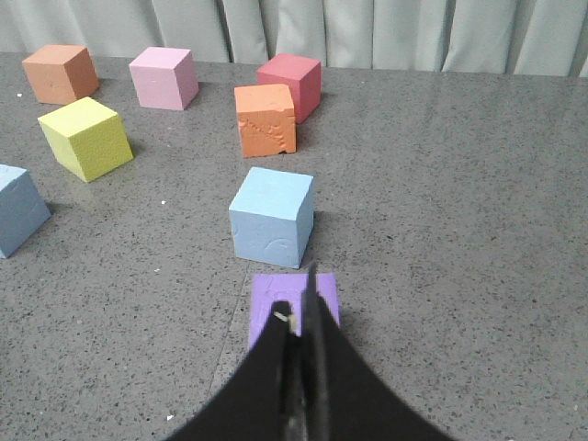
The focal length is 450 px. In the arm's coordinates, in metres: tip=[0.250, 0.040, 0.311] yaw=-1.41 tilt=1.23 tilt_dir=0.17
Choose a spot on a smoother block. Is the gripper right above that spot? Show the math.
Smoother block: at (272, 206)
Going straight down, the gripper lands: below the picture
Offset right in the picture ≈ -0.026 m
Offset up in the picture ≈ 0.219 m
Picture right, in the arm's axes = (cos(yaw), sin(yaw)) = (cos(-1.41), sin(-1.41)) = (0.160, -0.987)
Picture up, in the arm's axes = (-sin(yaw), cos(yaw)) = (0.987, 0.160)
Move = offset right · picture right + offset up · picture up = -0.026 · (0.160, -0.987) + 0.219 · (0.987, 0.160) = (0.212, 0.061) m
New position = tip + move = (0.250, 0.040) + (0.212, 0.061) = (0.462, 0.101) m
Distance to move = √(0.212² + 0.061²) = 0.221 m
Lined up (within 0.02 m)? 0.221 ≥ 0.02, so no
